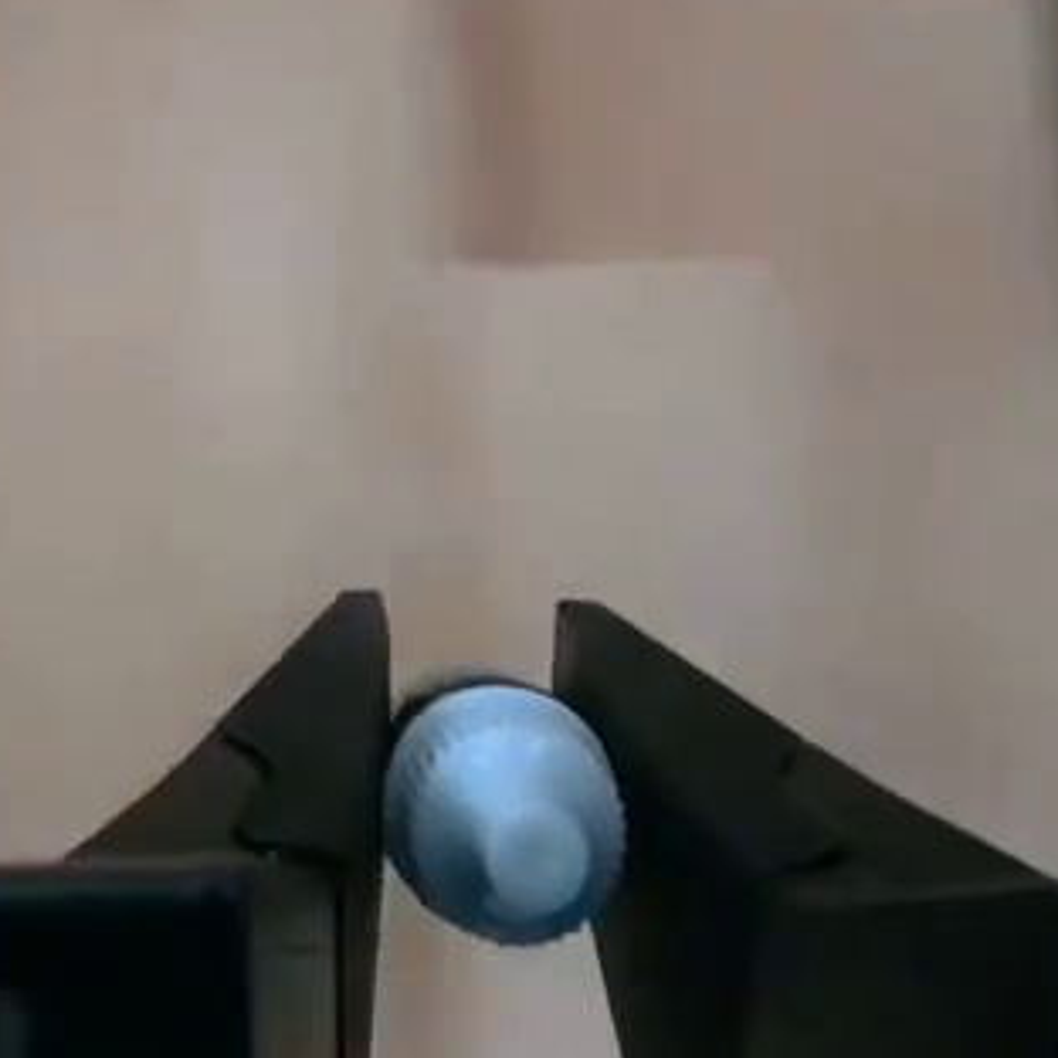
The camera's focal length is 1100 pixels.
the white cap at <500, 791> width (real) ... 1.6 centimetres
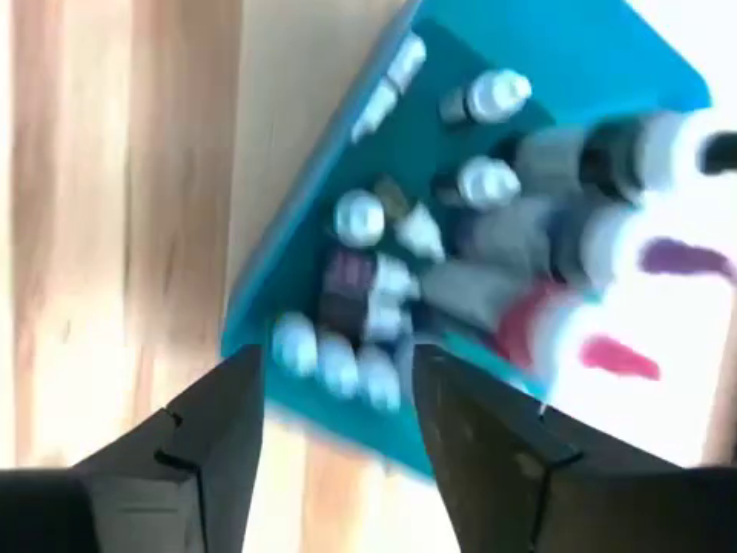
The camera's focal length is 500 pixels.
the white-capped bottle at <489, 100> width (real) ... 1.9 centimetres
